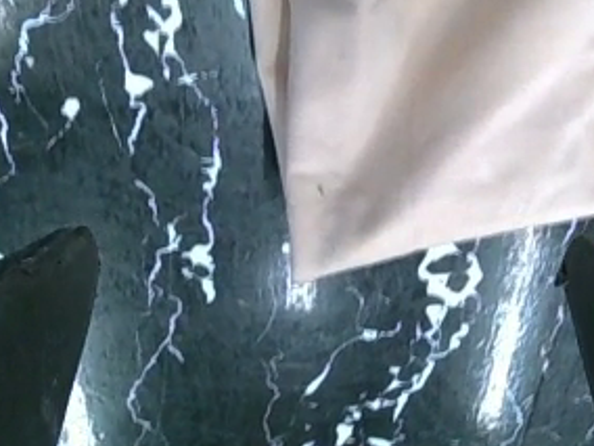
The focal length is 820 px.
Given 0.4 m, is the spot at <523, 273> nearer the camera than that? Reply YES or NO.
YES.
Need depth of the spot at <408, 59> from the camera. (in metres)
~0.230 m.
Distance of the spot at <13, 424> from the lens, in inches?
~4.6 in.
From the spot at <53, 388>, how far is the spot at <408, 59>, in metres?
~0.140 m.
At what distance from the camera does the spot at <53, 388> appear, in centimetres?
~13.3 cm.
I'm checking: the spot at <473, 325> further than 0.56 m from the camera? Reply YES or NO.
NO.
